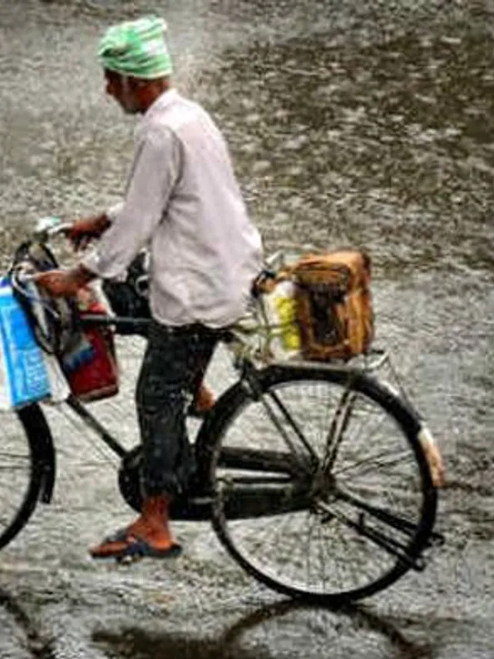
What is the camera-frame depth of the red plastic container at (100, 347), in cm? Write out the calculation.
Opposite edges: (91, 299), (108, 398)
Physical size across the line of sight ≈ 33.3 cm
Size in the image = √((108 − 91)² + (398 − 299)²) = 100 px
Focal length ≈ 3580 px
Depth = focal length × physical size / size in the image = 3580 × 33.3 / 100 = 1192.1 cm
